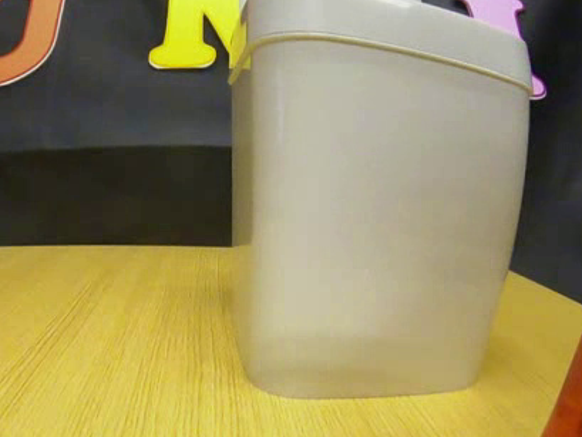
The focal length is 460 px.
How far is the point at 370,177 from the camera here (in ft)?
0.847

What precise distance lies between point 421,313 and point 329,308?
0.210 feet

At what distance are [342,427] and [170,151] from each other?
0.547 m

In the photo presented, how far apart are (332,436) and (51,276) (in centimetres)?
40.4

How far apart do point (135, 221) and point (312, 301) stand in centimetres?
48.5

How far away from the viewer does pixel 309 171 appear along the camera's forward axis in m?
0.253

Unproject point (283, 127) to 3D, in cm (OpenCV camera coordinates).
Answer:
(-0.2, -5.8, 24.8)

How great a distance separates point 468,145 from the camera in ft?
0.877

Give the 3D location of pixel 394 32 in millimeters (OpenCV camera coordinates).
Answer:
(64, -128, 244)

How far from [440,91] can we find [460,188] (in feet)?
0.223

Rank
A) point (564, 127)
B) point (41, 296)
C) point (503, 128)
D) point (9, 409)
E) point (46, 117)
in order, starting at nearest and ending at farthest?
1. point (9, 409)
2. point (503, 128)
3. point (41, 296)
4. point (46, 117)
5. point (564, 127)

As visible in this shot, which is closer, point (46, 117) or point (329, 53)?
point (329, 53)

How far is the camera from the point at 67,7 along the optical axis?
67.1cm

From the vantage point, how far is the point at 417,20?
24.5 centimetres

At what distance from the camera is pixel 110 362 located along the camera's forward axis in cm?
28.9

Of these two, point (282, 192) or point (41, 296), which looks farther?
point (41, 296)

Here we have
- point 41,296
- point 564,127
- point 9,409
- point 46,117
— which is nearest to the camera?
point 9,409

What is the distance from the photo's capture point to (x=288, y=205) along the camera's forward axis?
0.838 feet

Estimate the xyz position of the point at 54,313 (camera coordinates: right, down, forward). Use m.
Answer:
(-0.216, 0.091, 0.367)

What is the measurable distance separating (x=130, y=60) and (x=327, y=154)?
0.574 m

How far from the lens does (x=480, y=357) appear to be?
11.93 inches

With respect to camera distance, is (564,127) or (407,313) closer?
(407,313)

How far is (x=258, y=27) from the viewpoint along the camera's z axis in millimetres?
241
